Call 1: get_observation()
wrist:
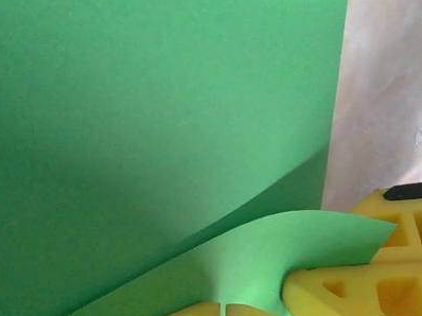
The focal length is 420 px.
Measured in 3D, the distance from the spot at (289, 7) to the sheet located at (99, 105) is 0.05 meters.
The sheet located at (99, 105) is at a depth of 0.06 meters.
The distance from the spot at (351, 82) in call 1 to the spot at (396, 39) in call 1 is 0.03 meters.
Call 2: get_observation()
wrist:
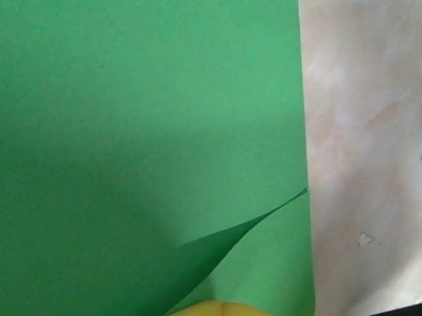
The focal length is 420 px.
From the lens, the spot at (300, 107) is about 0.12 meters away.
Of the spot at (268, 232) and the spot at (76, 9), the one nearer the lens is the spot at (76, 9).
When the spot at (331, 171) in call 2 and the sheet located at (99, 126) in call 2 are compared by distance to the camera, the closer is the sheet located at (99, 126) in call 2.
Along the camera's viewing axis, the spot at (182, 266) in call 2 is 0.10 meters out.
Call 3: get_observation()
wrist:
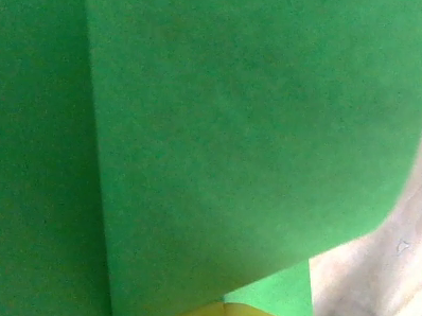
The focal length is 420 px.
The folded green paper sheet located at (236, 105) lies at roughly 0.07 meters from the camera.
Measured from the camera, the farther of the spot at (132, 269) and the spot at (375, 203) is the spot at (375, 203).
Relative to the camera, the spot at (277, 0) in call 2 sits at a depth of 0.10 meters.
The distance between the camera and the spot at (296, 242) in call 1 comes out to 0.10 meters.
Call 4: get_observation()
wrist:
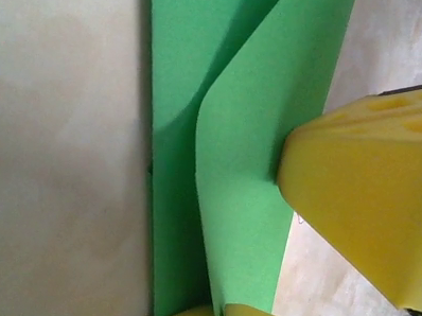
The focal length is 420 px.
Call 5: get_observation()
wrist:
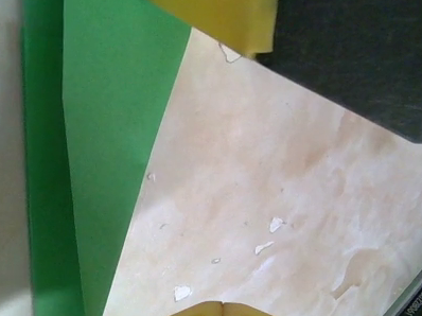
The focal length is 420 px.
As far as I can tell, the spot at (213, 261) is 0.14 meters from the camera.
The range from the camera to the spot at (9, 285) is 0.09 meters.
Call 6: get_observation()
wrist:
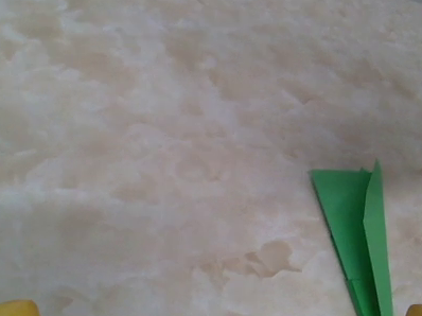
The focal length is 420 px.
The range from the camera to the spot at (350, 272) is 0.32 meters.
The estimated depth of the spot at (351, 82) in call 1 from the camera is 0.12 meters.
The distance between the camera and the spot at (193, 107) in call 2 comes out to 0.09 meters.
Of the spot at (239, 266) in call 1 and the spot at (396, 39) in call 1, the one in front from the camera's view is the spot at (239, 266) in call 1.
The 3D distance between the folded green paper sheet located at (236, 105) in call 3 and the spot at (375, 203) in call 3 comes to 0.09 meters.
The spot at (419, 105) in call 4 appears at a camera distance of 0.09 meters.
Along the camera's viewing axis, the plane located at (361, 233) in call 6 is 0.35 meters out.
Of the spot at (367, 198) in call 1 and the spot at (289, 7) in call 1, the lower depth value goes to the spot at (289, 7) in call 1.
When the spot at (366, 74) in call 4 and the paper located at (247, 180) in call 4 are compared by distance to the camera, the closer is the paper located at (247, 180) in call 4.
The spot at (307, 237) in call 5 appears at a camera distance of 0.18 meters.
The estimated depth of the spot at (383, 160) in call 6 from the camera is 0.42 meters.
